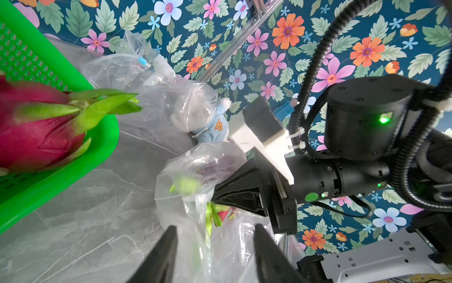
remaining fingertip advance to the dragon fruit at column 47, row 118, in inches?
approx. 2.8 in
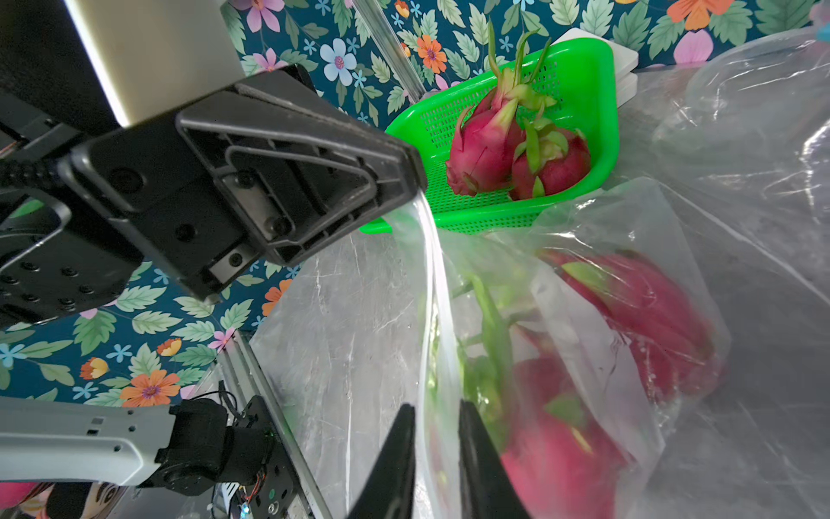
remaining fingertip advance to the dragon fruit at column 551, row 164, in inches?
approx. 9.5 in
